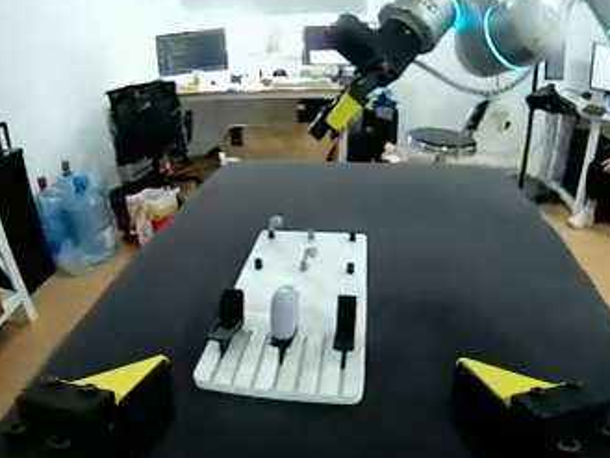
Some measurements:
distance camera the board at pixel x=256, y=371
A) 66.3cm
B) 35.0cm
B) 35.0cm
Straight-line distance, the board at pixel x=256, y=371 to pixel x=332, y=293?
A) 22.3cm
B) 14.4cm
C) 9.3cm
B) 14.4cm
Check if pixel x=91, y=201 is closer to camera than pixel x=425, y=442.
A) No
B) Yes
A) No
Of pixel x=143, y=78 and pixel x=399, y=449, which one is farther from the camera?
A) pixel x=143, y=78
B) pixel x=399, y=449
A) pixel x=143, y=78
What is the distance between the camera and pixel x=164, y=89?
A) 370.8cm
B) 658.6cm
C) 117.6cm
D) 208.8cm
D) 208.8cm
